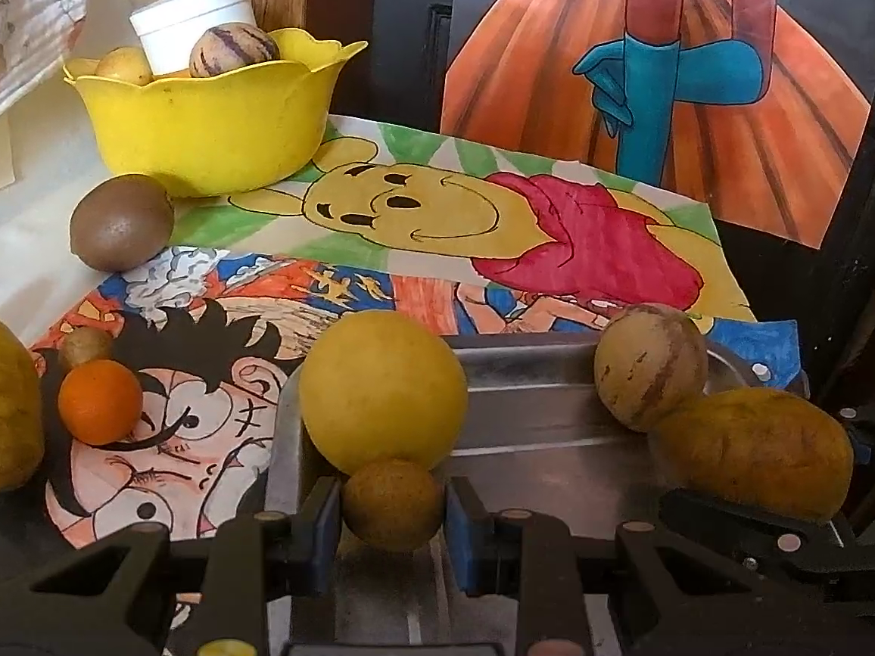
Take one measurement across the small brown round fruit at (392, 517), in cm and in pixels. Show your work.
Actual size ≈ 2.4 cm
Edge pixels: (392, 458), (392, 551)
Apparent size = 551 - 458 = 93 px
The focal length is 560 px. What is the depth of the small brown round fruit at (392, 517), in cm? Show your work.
Depth = focal length · actual size / apparent size = 560 · 2.4 / 93 = 14.5 cm
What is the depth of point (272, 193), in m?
0.377
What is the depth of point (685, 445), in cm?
15.9
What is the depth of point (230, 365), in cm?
23.5
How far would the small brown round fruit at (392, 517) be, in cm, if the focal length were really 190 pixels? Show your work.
Depth = focal length · actual size / apparent size = 190 · 2.4 / 93 = 4.9 cm
